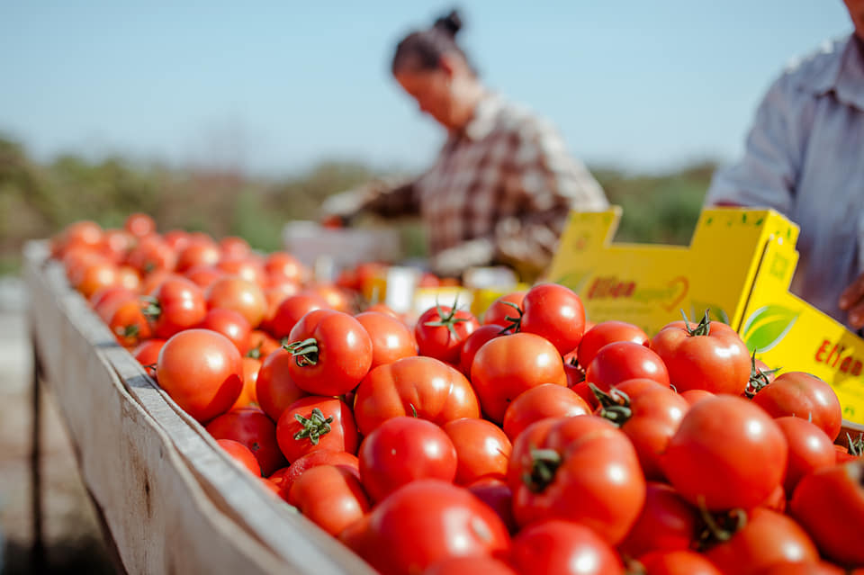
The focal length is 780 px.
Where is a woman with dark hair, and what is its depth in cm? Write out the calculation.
Pixel: (477, 167)
Edges: (401, 40), (542, 270)
Apparent span = sqrt((542 - 401)**2 + (270 - 40)**2) = 270 px
Real span ~ 72.0 cm
Distance from the camera = focal length * real span / apparent span = 780 * 72.0 / 270 = 208.0 cm
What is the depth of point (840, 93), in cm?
126.0
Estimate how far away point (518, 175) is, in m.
2.03
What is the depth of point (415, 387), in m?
0.80
